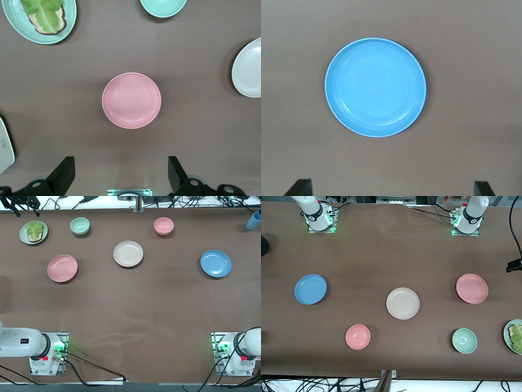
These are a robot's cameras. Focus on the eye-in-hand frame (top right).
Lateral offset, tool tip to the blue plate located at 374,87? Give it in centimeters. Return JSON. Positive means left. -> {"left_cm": 6.4}
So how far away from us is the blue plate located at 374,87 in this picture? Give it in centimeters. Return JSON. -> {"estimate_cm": 55.5}
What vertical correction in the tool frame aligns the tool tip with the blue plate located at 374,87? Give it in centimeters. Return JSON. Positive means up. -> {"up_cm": 1.6}
